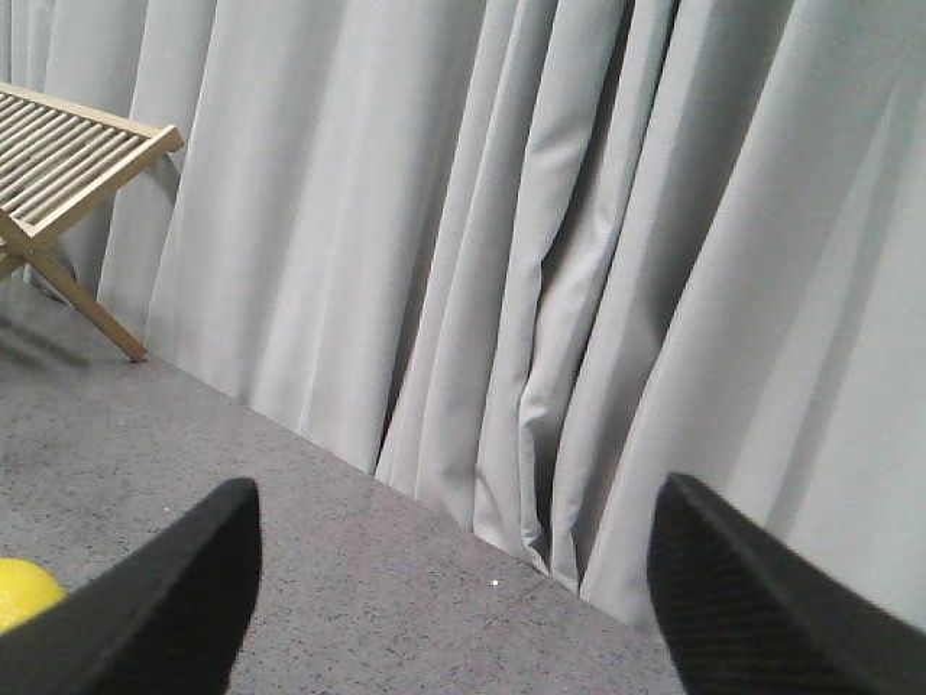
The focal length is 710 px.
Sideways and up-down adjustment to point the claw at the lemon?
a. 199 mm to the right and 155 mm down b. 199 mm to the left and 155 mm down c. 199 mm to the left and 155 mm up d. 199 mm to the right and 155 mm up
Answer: b
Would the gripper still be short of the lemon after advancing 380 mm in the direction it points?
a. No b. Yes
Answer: a
